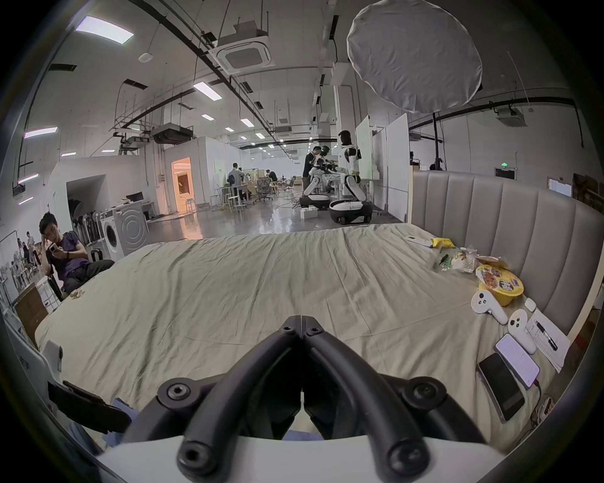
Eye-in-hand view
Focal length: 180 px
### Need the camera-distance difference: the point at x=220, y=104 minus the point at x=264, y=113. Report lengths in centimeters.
-127.6 cm.

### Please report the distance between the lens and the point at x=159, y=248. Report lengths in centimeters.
92.0 cm.

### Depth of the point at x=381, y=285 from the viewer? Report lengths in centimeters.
48.6 cm.

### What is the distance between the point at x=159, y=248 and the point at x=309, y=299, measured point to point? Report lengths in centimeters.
106.1 cm.

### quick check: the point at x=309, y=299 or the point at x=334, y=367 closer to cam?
The point at x=334, y=367.

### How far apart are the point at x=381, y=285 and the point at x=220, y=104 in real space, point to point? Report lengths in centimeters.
767.2 cm.

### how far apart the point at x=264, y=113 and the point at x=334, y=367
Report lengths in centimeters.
843.0 cm.

